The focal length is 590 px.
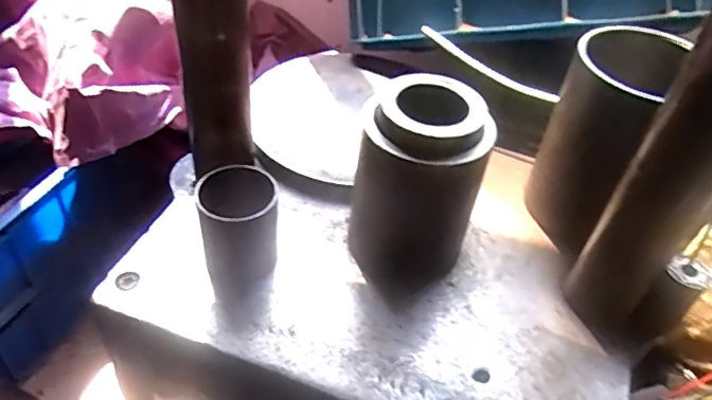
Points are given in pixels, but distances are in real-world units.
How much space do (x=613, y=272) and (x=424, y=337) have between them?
0.565 ft

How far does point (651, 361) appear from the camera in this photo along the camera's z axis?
0.648m

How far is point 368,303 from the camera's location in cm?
54.1

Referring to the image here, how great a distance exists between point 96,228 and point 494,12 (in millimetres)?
671

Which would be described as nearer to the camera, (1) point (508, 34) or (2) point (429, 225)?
(2) point (429, 225)

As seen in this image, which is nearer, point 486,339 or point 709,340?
point 486,339

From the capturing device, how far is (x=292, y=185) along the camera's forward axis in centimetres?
63.0

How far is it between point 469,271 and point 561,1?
0.334m

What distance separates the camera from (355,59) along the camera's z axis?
804 millimetres

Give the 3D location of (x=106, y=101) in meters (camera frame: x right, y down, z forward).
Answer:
(-0.313, -0.124, 0.741)

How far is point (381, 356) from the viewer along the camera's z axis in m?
0.501

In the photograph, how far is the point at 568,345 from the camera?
522mm

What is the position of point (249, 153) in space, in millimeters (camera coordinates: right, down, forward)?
(-114, -49, 630)

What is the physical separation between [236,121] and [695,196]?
1.329ft

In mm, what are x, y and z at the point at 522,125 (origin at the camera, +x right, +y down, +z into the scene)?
(223, -100, 789)

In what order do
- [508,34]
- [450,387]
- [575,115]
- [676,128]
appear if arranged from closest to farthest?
[676,128] → [450,387] → [575,115] → [508,34]

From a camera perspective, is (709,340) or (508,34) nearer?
(709,340)

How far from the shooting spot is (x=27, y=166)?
3.424ft

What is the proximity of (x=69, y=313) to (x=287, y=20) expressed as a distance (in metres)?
0.671

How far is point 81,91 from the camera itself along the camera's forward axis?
722mm

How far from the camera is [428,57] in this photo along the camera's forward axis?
749 mm

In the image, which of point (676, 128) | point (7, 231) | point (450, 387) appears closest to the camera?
point (676, 128)

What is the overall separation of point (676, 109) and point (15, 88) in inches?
35.39
